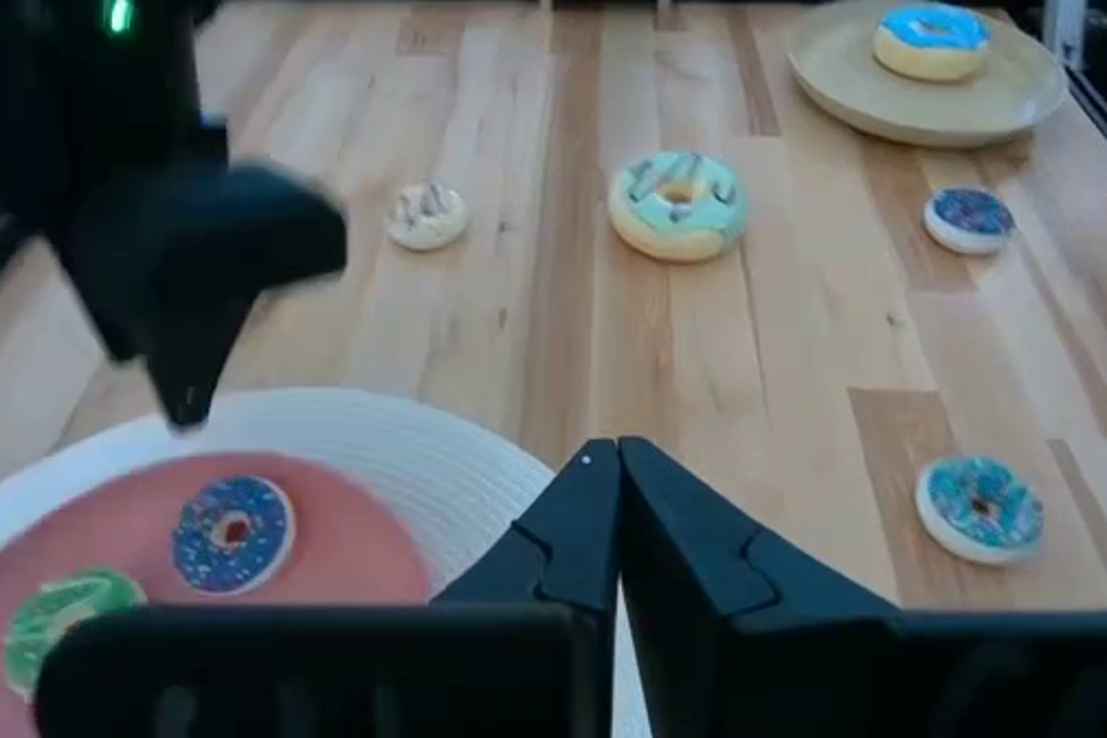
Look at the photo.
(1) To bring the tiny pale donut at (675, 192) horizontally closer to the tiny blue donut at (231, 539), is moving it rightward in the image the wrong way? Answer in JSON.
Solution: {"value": "yes"}
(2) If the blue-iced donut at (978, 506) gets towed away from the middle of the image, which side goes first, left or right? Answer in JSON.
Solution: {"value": "right"}
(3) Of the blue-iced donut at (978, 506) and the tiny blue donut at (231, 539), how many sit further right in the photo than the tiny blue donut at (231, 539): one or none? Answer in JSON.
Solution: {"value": "one"}
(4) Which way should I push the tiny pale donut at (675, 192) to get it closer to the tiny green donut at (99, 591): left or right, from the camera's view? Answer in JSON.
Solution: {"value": "left"}
